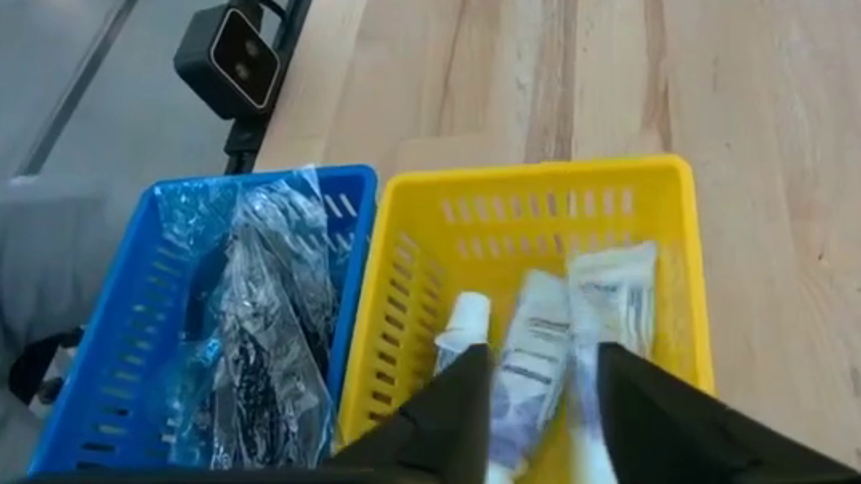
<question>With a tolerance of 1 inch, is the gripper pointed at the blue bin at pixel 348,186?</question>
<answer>no</answer>
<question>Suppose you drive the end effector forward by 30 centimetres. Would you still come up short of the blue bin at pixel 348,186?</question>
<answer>no</answer>
